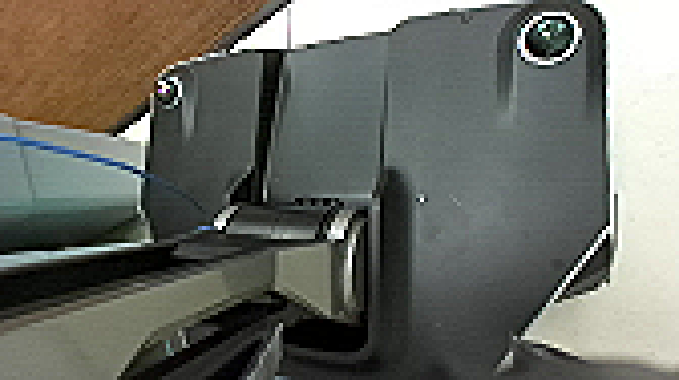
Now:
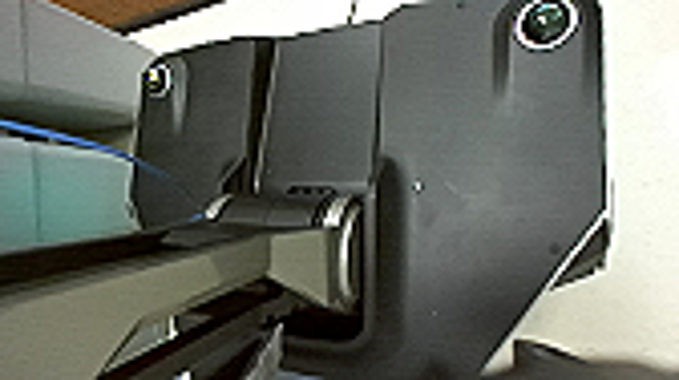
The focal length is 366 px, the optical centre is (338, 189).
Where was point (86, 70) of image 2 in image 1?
[86, 175]
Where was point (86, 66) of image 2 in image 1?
[85, 172]
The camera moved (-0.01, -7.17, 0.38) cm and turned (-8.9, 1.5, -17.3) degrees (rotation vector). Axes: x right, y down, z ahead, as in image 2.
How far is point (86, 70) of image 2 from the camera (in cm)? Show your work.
In image 1: (86, 175)
Lens distortion: small
Without the rotation = (86, 175) rotated by (8.9, -1.5, 17.3) degrees = (88, 37)
Disparity in y = 37 - 70 = -33 px
Pixels from centre = 37 - 189 = -152 px
Depth = (focal length · move down - pixels from centre · move ahead) / disparity = (366 · (-7.17) - (-152) · 0.38) / (-33) = (-2624.22 - (-57.76)) / (-33) = -2566.46 / (-33) = 77.8 cm
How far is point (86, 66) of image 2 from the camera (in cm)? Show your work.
In image 1: (85, 172)
Lens distortion: small
Without the rotation = (85, 172) rotated by (8.9, -1.5, 17.3) degrees = (87, 33)
Disparity in y = 33 - 66 = -33 px
Pixels from centre = 33 - 189 = -156 px
Depth = (focal length · move down - pixels from centre · move ahead) / disparity = (366 · (-7.17) - (-156) · 0.38) / (-33) = (-2624.22 - (-59.28)) / (-33) = -2564.94 / (-33) = 77.7 cm
